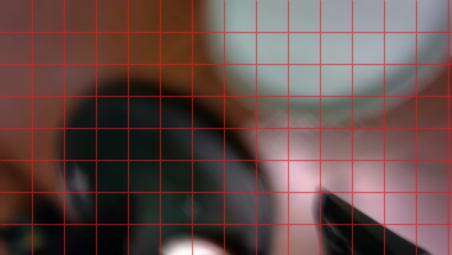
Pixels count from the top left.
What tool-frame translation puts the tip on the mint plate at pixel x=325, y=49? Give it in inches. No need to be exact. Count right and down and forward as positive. [+4, -2, +6]
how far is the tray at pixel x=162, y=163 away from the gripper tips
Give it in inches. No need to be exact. 9
